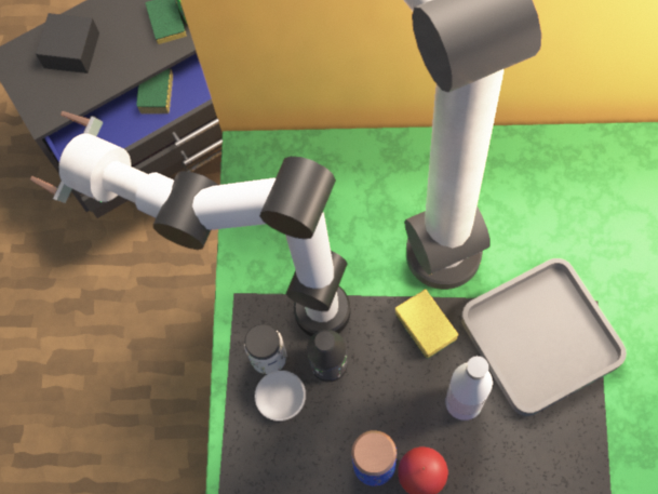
(1) From where this photo was taken, how far away is the sponge seen at (426, 323)? Roughly is fine.
Solution: about 1.6 m
(2) From where this photo was taken, how far away is the surface at (546, 351)? Roughly is fine.
Solution: about 1.6 m
(3) From where this photo was taken, how far away is the surface at (372, 486)? Roughly is fine.
Solution: about 1.5 m
(4) From where this photo was taken, how far away is the bottle seen at (469, 389)? Roughly is fine.
Solution: about 1.4 m
